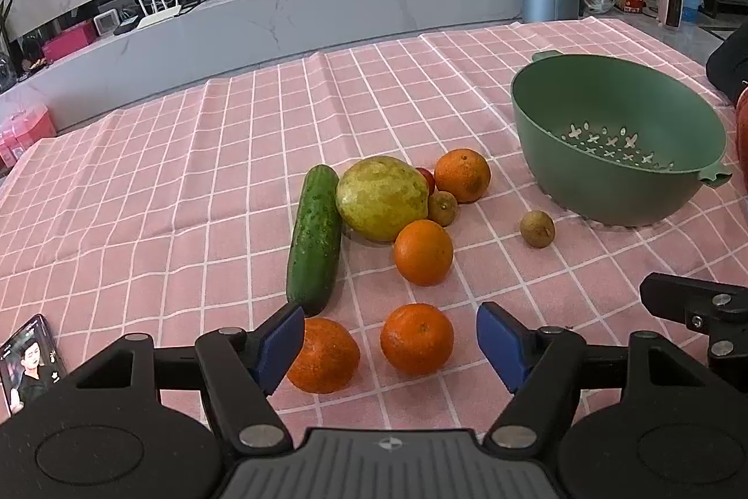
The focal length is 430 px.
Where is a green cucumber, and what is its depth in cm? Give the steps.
Pixel: (318, 222)
Endpoints: (292, 236), (340, 244)
Span in pixels = √((340 - 292)² + (244 - 236)²) = 49 px
True span ≈ 3.4 cm
Distance from the camera = focal length · true span / span in pixels = 430 · 3.4 / 49 = 29.8 cm
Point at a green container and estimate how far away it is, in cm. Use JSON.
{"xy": [619, 142], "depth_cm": 39.5}
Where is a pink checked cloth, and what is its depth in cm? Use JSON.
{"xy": [151, 220], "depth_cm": 37.9}
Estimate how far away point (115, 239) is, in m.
0.360
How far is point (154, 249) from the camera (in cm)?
34.7
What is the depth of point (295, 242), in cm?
29.7
